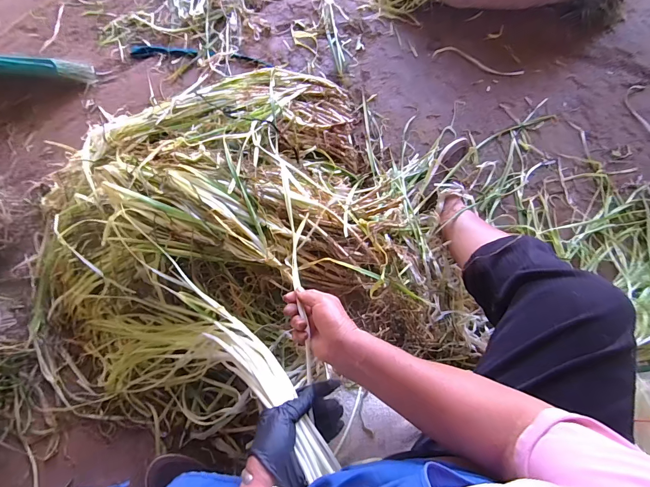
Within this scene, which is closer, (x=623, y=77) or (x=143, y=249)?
(x=143, y=249)

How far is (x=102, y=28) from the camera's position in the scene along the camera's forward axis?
1.098 m

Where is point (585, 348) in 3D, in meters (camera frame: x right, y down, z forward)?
(0.326, 0.131, 0.421)

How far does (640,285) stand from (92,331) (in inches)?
47.96

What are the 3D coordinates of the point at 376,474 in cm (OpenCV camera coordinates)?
(5.5, 24.4, 35.6)

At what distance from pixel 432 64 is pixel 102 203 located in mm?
978

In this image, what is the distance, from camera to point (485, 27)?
1.087 meters

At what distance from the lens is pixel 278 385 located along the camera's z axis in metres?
0.444

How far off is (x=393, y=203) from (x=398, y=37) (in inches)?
28.68

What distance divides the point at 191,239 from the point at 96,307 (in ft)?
0.985

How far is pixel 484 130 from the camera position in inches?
37.23

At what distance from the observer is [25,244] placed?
83.2 cm

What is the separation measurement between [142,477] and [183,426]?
10.2 cm

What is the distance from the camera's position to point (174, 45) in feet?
3.474

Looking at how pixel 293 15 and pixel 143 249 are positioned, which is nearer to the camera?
pixel 143 249

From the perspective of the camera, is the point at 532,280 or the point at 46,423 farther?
the point at 46,423

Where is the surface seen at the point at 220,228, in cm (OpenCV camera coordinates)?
(-17.9, -2.6, 57.6)

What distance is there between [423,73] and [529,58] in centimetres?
35.1

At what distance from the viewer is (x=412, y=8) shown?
3.629 ft

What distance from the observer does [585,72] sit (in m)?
1.061

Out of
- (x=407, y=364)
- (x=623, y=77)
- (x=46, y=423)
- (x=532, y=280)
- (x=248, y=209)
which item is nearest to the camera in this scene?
(x=407, y=364)

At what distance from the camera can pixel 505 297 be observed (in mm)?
539

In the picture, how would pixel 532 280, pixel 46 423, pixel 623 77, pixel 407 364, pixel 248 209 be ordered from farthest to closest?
1. pixel 623 77
2. pixel 46 423
3. pixel 248 209
4. pixel 532 280
5. pixel 407 364
